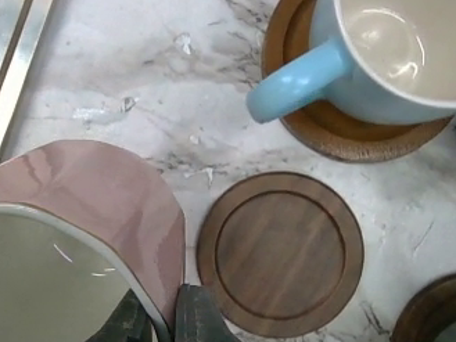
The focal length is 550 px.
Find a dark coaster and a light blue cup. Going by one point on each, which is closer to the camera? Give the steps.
Dark coaster: at (280, 238), depth ≈ 29.4 cm
Light blue cup: at (446, 3), depth ≈ 24.2 cm
Compare the depths: 24.2 < 29.4
Closer: light blue cup
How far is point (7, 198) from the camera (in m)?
0.119
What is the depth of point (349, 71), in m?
0.193
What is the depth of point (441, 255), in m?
0.296
